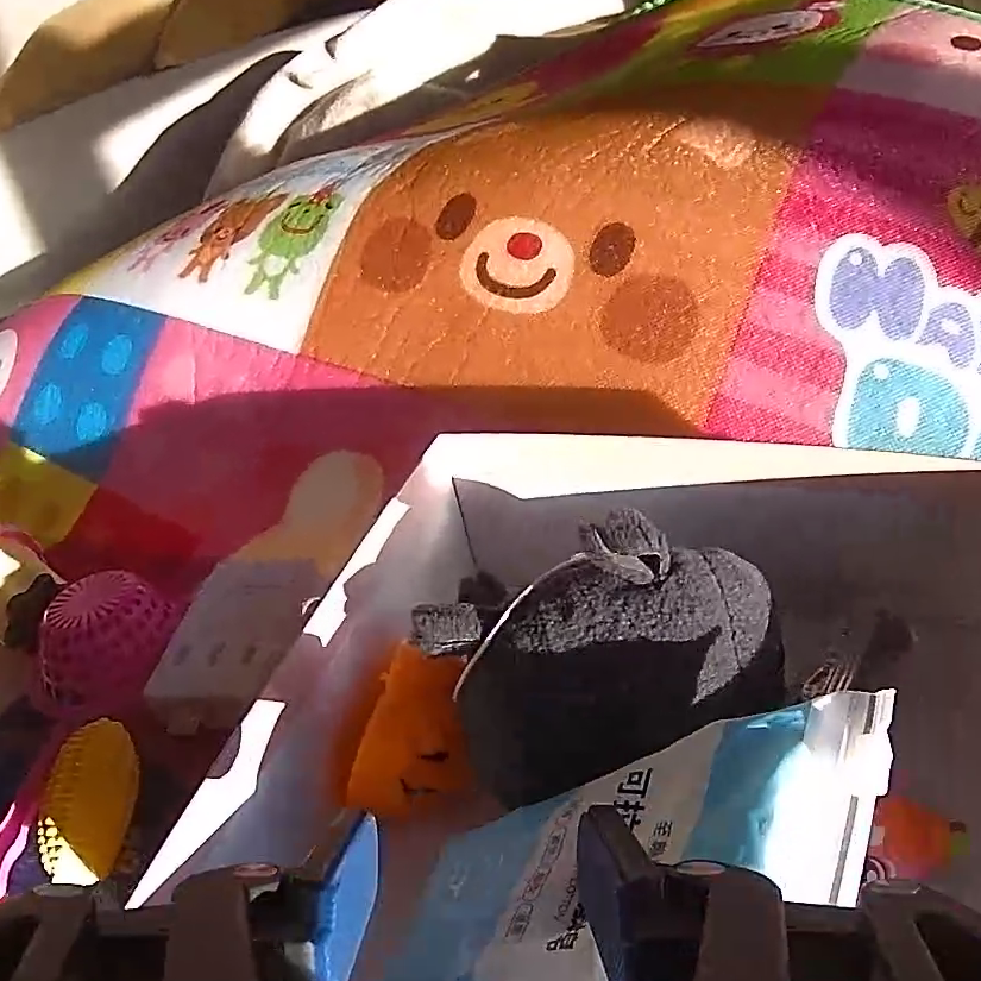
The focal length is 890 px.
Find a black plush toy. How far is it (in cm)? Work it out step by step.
Location: (642, 641)
Edge pixels: (458, 702), (765, 582)
Apparent span = sqrt((765 - 458)**2 + (702 - 582)**2) = 330 px
Actual span ~ 8.3 cm
Depth = focal length * actual span / apparent span = 890 * 8.3 / 330 = 22.4 cm
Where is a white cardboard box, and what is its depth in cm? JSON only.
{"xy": [939, 540], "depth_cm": 23.9}
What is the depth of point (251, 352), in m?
0.412
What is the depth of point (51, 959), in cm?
7.0
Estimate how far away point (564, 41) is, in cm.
64.4
